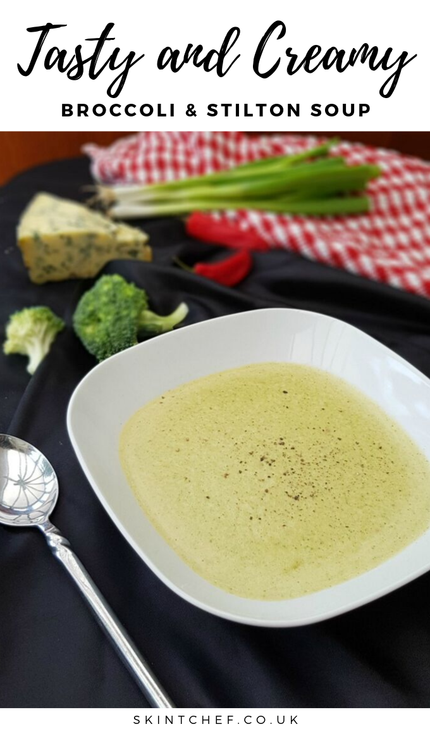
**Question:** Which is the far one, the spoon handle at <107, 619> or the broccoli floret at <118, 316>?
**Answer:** the broccoli floret

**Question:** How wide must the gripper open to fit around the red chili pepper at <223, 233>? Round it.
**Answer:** 2 cm

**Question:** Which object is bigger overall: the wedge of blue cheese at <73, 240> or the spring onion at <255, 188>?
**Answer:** the spring onion

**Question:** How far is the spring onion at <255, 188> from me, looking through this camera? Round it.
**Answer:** 82 cm

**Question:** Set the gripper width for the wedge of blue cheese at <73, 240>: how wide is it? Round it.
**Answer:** 6 cm

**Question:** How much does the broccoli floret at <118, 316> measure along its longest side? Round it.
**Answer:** 8 cm

